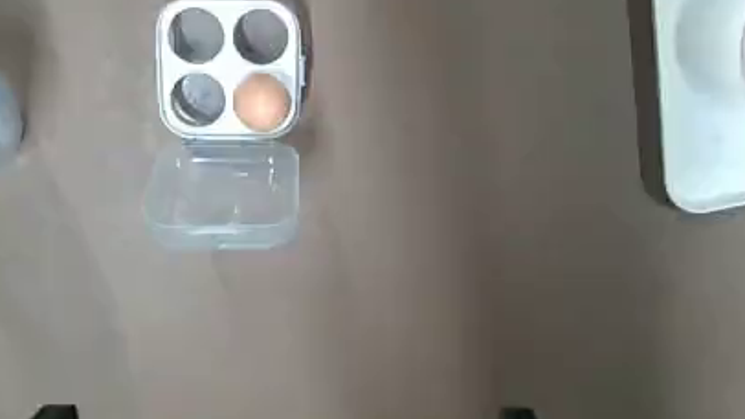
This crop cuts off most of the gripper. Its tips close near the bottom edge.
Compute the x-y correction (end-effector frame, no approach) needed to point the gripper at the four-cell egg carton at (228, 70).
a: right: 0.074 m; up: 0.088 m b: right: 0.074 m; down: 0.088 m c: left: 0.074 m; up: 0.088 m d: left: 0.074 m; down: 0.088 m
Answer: c
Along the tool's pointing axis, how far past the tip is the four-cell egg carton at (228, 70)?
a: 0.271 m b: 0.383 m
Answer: b
